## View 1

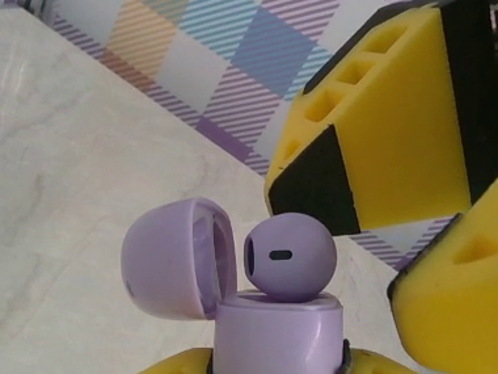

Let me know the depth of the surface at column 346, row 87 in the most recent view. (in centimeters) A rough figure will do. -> I'd say 12 centimeters.
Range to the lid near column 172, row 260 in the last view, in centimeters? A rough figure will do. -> 8 centimeters, roughly.
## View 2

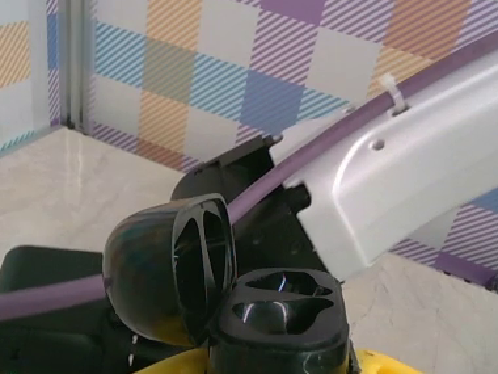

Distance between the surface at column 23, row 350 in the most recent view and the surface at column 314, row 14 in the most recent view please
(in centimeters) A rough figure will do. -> 58 centimeters or so.
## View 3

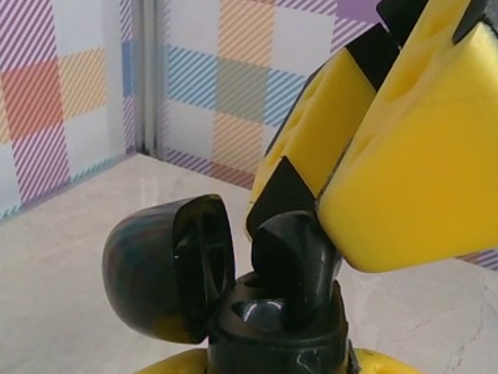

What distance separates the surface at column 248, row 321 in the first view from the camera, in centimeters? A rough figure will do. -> I'd say 7 centimeters.
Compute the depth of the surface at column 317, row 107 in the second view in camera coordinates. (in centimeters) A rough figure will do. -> I'd estimate 74 centimeters.
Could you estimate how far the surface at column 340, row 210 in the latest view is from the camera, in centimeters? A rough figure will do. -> Around 8 centimeters.
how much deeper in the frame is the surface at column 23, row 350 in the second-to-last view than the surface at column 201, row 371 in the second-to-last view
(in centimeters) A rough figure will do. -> That's about 14 centimeters.
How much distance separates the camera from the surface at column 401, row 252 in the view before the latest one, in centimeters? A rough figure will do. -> 79 centimeters, roughly.
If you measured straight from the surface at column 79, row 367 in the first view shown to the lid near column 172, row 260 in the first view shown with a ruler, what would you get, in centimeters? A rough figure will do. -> They're about 31 centimeters apart.
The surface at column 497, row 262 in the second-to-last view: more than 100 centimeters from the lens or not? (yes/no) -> no
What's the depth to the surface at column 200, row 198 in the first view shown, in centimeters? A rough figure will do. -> Depth: 9 centimeters.
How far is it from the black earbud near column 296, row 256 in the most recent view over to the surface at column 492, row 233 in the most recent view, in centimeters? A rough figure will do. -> Around 3 centimeters.
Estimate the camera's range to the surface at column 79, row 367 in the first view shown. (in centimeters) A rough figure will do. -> Approximately 35 centimeters.
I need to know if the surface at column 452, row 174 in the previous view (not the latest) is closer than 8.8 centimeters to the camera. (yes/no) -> no
